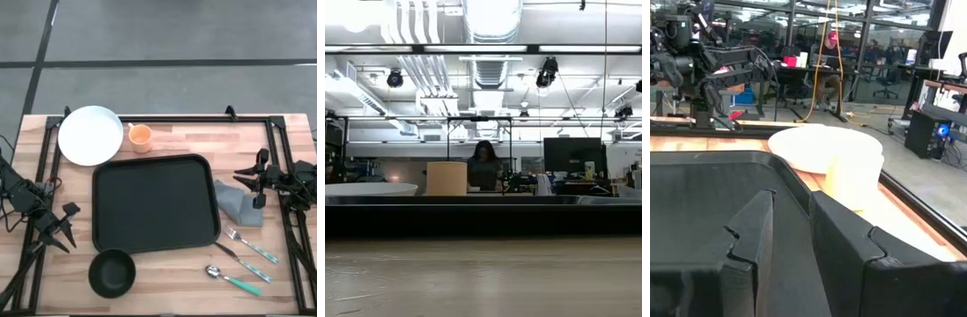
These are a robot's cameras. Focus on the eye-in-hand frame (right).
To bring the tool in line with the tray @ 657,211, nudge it left.
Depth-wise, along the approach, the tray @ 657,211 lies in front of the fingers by 10.3 in.
